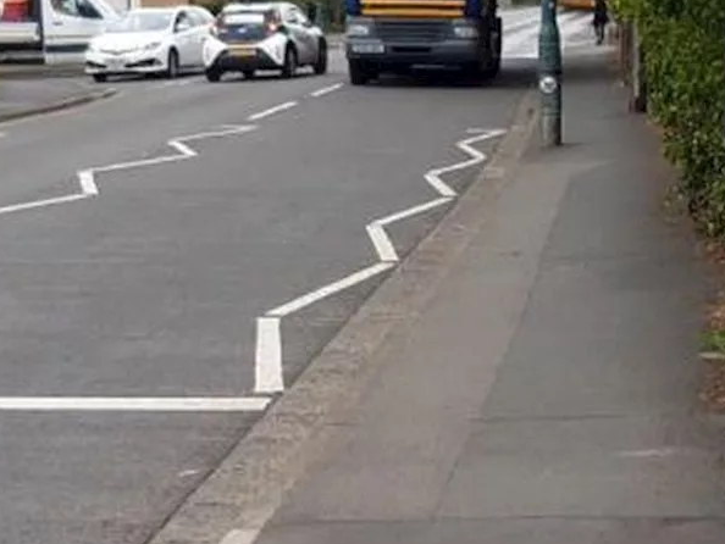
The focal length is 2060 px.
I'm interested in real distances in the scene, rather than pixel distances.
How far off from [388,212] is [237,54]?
2425 centimetres

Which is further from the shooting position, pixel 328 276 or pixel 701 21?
pixel 328 276

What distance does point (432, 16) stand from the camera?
38054 millimetres

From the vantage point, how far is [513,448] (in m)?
8.73

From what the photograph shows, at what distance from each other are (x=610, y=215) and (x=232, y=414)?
7750 millimetres

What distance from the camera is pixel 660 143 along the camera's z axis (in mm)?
20710

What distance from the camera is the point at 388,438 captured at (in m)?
9.01

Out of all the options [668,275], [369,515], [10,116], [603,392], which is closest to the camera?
[369,515]

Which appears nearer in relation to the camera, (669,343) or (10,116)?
(669,343)

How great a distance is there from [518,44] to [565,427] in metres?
52.1

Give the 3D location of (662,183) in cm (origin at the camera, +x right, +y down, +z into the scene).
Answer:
(277, -82, 1933)

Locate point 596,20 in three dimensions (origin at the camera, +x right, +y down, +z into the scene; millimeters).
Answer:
(6780, -7332, 60622)

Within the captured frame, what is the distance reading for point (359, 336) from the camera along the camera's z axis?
12172mm

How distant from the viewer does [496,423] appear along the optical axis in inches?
363

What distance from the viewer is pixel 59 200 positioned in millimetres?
19636

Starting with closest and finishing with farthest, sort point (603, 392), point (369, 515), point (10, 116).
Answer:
1. point (369, 515)
2. point (603, 392)
3. point (10, 116)

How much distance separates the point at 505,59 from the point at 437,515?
142 feet

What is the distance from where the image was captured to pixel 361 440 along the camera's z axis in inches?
354

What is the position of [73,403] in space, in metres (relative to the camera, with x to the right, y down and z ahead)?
(-1.44, 0.65, 10.19)

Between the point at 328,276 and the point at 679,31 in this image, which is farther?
the point at 328,276

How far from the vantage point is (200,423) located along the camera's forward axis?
9746mm

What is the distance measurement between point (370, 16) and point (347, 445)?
29764mm

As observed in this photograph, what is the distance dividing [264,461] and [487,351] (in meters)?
2.47
